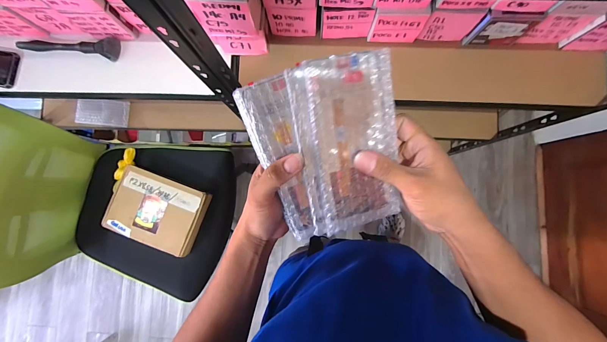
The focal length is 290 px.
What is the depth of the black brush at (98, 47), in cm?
60.1
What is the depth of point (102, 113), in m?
0.943
